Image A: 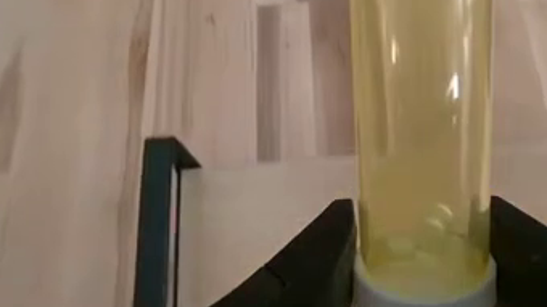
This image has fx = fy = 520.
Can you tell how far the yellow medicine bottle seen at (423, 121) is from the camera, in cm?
About 8.6 centimeters.
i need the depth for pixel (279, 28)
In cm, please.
About 43.2 centimeters.
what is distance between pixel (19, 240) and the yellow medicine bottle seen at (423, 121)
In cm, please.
About 37.7 centimeters.
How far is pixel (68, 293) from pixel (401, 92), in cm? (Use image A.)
About 35.0 centimeters.
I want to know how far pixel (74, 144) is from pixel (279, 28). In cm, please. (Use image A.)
About 17.9 centimeters.
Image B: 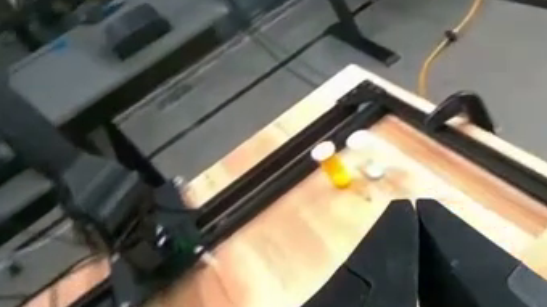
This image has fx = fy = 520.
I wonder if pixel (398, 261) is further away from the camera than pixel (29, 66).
No.
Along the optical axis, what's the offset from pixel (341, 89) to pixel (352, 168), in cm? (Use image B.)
About -15.5 centimeters.
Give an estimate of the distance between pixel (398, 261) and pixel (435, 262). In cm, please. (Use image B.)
About 1.0 centimeters.
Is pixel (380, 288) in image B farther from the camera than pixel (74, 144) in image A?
No.
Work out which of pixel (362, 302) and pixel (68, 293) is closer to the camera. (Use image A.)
Pixel (362, 302).
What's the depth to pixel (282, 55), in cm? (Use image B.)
About 319.0 centimeters.
